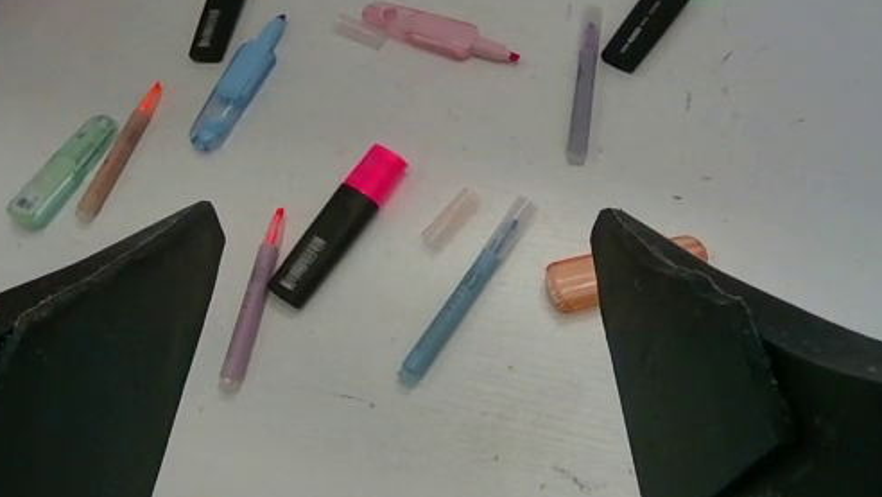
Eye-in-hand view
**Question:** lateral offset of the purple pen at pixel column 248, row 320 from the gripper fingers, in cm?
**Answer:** Left: 9.6 centimeters

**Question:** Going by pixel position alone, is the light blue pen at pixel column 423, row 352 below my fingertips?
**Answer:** Yes

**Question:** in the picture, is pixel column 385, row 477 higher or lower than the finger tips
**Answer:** Lower

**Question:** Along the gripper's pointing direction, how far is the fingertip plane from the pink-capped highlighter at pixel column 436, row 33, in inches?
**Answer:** 10.9 inches

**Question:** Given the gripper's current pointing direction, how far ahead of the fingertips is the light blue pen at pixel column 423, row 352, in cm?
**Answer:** 6.4 centimeters

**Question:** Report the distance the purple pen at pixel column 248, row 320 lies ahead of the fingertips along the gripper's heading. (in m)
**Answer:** 0.086 meters

